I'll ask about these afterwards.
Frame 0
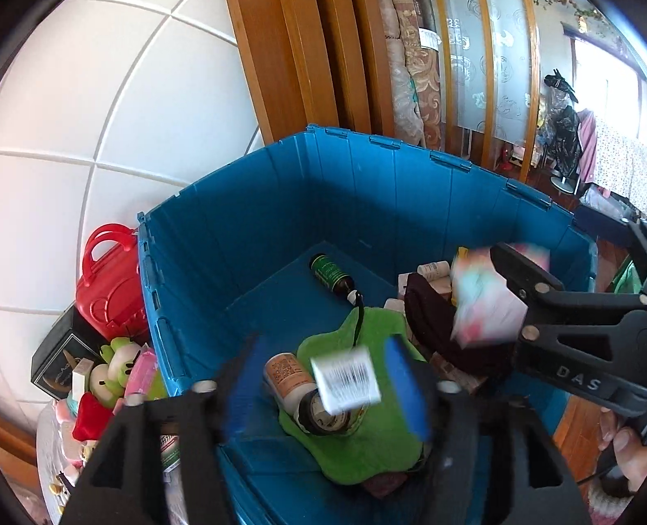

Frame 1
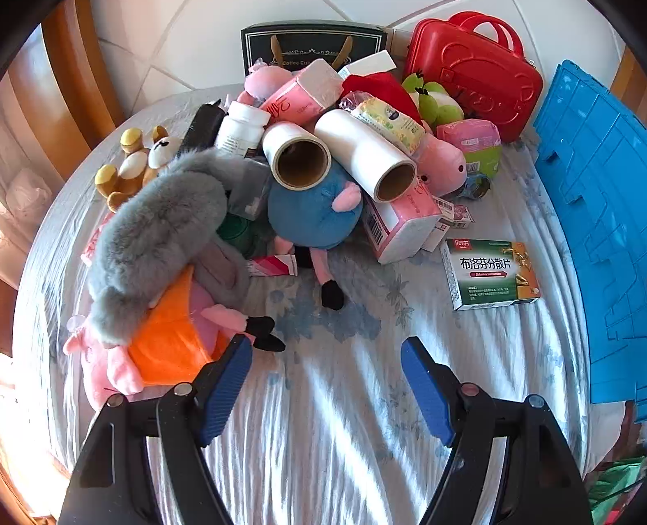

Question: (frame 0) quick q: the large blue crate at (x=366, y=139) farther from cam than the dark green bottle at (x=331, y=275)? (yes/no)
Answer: no

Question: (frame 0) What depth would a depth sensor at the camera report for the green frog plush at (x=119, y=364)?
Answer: ~37.2 centimetres

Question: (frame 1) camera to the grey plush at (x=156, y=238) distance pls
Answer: ~14.4 centimetres

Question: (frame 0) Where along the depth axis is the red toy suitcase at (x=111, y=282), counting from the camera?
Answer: ~39.3 centimetres

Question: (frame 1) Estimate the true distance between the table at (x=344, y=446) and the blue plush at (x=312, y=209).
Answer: ~21.4 centimetres

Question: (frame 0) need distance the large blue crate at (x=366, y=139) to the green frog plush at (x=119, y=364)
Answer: ~65.9 centimetres

